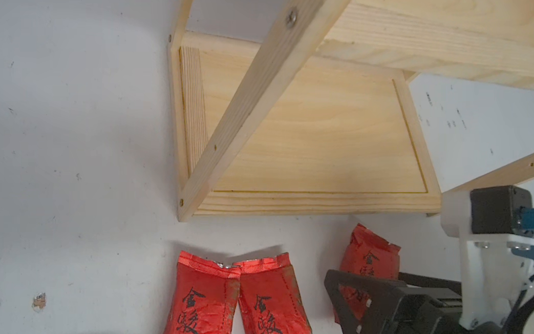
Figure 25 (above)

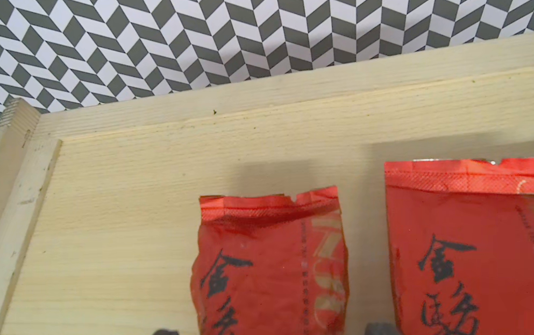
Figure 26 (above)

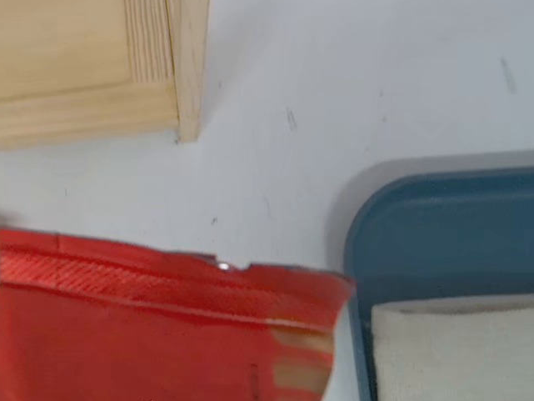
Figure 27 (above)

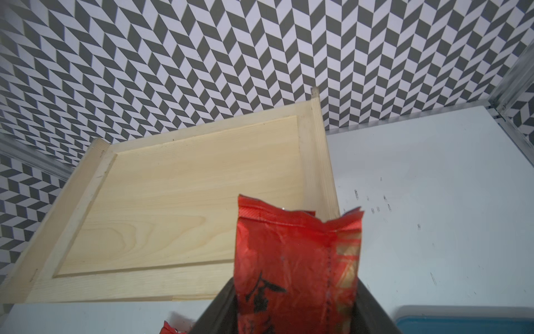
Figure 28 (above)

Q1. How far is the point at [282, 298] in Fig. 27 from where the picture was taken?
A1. 8 centimetres.

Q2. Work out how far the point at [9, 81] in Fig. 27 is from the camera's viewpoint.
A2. 23 centimetres.

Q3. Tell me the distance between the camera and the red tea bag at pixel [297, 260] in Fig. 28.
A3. 7 centimetres.

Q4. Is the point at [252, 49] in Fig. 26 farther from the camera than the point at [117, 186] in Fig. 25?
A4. Yep.

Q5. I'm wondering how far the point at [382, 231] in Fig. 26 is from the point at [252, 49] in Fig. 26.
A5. 29 centimetres.

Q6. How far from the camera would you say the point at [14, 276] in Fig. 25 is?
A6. 22 centimetres.

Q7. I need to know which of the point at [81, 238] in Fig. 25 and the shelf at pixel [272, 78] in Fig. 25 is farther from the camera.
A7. The point at [81, 238] in Fig. 25.

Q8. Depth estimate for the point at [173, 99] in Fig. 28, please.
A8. 41 centimetres.

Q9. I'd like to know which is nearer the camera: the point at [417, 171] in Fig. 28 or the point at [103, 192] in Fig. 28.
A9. The point at [103, 192] in Fig. 28.

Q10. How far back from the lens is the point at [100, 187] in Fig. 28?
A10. 22 centimetres.

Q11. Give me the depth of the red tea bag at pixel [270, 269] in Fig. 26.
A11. 11 centimetres.

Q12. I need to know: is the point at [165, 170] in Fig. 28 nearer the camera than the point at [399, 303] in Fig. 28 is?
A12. Yep.

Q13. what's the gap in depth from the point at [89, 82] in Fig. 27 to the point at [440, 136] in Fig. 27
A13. 5 centimetres.

